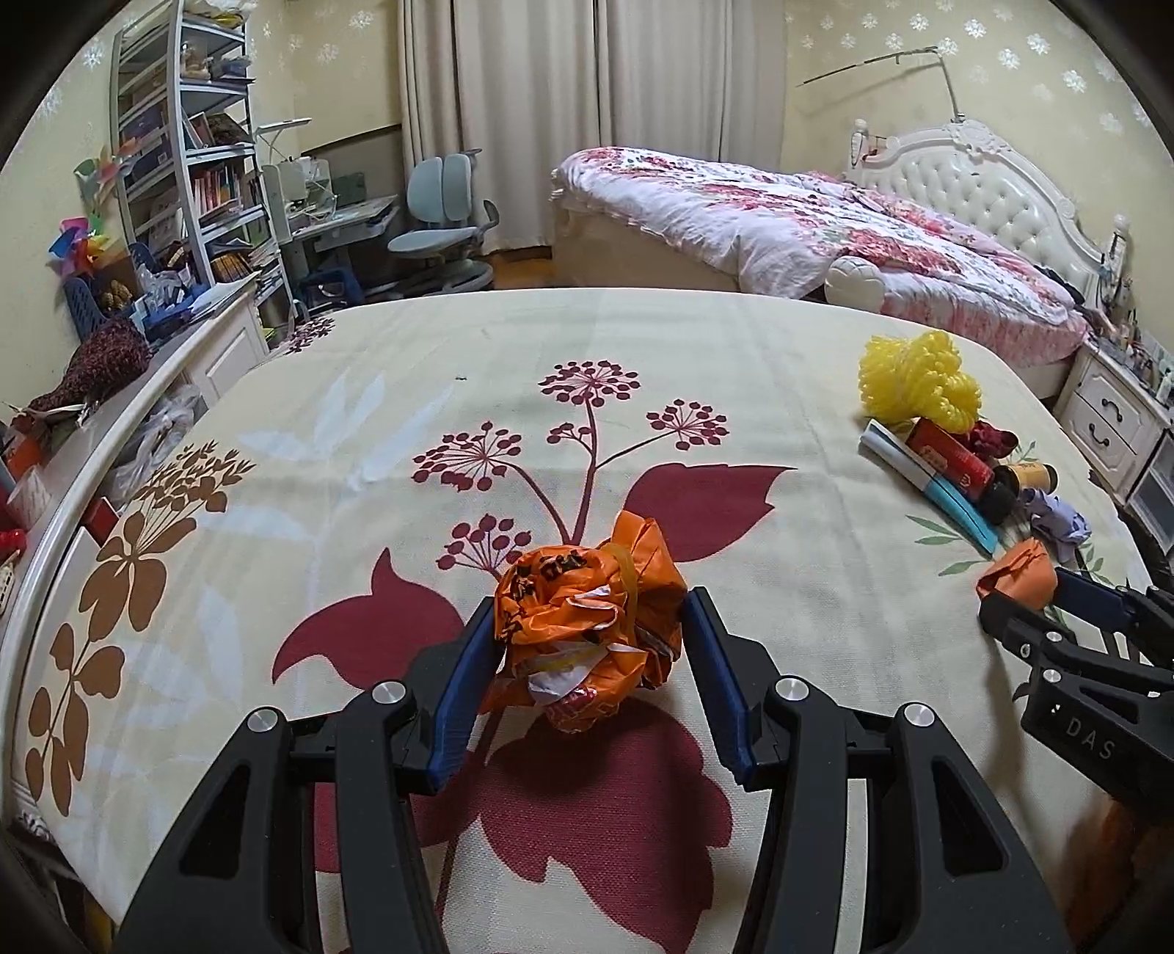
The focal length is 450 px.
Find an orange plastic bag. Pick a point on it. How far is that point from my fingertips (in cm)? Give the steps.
Where the fingertips would meet: at (589, 611), depth ≈ 13.1 cm
Orange plastic bag: at (588, 624), depth ≈ 9.9 cm
Forward = object depth - fingertip depth = 9.9 - 13.1 = -3.2 cm
Right of the fingertips ≈ 0.0 cm
Down from the fingertips ≈ -0.5 cm
Total distance = √(forward² + right² + down²) = √((-3.2)² + 0.0² + (-0.5)²) = 3.2 cm
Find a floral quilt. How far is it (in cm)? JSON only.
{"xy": [772, 230], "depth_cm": 60.1}
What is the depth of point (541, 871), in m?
0.089
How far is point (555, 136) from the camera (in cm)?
205.1
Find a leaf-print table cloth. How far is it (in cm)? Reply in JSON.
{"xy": [340, 511], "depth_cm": 18.7}
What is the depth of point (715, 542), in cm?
17.0
